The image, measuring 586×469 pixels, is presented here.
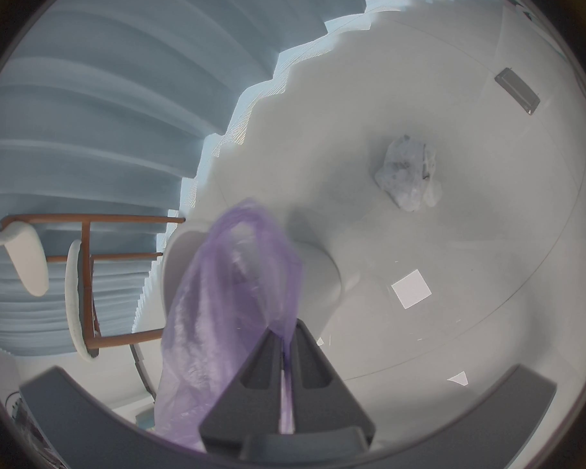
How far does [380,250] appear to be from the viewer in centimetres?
26.8

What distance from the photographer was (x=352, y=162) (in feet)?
0.99

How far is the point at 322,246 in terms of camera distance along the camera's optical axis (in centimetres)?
33.1

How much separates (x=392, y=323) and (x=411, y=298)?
5.4 cm

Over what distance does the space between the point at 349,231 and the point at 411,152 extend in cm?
16.8

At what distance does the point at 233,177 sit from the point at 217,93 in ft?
0.89

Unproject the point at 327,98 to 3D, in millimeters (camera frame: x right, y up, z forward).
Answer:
(81, 311, 318)

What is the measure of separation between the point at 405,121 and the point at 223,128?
49.5cm

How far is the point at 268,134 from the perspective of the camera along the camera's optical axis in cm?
39.1

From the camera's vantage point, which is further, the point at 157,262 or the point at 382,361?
the point at 157,262

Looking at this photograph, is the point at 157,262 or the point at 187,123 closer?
the point at 187,123

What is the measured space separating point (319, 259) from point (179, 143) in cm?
56.6

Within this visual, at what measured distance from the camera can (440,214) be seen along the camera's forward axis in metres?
0.22

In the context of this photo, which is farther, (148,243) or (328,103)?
(148,243)

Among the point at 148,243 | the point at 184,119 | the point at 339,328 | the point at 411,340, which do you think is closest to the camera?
the point at 411,340

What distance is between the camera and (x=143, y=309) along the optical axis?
1.00 meters

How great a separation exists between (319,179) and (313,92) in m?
0.23

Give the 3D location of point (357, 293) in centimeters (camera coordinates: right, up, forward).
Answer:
(11.7, -10.6, 28.1)

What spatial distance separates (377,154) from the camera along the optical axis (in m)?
0.28

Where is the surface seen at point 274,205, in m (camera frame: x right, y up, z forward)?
(-0.044, 0.068, 0.393)

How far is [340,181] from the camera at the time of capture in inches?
12.43

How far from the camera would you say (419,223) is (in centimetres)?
23.6

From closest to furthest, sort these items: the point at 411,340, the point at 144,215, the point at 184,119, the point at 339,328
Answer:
the point at 411,340, the point at 339,328, the point at 184,119, the point at 144,215
